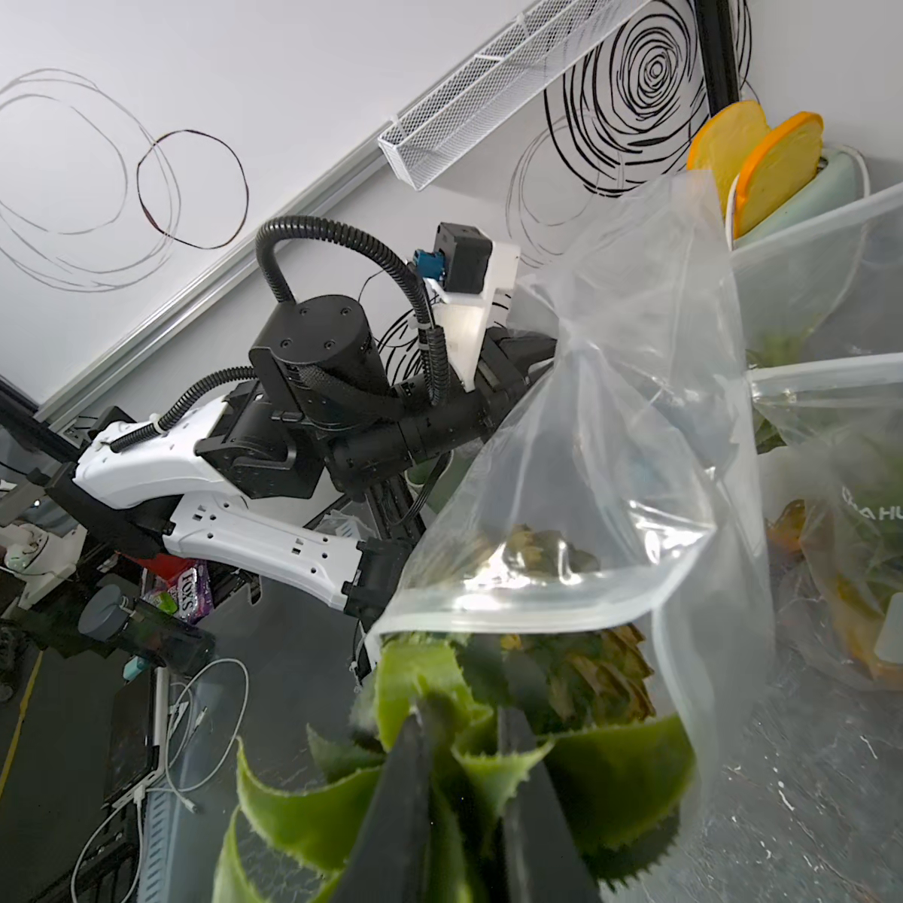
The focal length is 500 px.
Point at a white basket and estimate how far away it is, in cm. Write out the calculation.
Pixel: (558, 29)
Edges: (486, 45), (530, 98)
Apparent span = √((530 - 486)² + (98 - 45)²) = 69 px
Actual span ≈ 8.1 cm
Distance from the camera = focal length · actual span / apparent span = 500 · 8.1 / 69 = 58.7 cm
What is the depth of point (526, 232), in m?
0.77
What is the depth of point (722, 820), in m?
0.40
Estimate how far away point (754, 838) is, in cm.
38.7
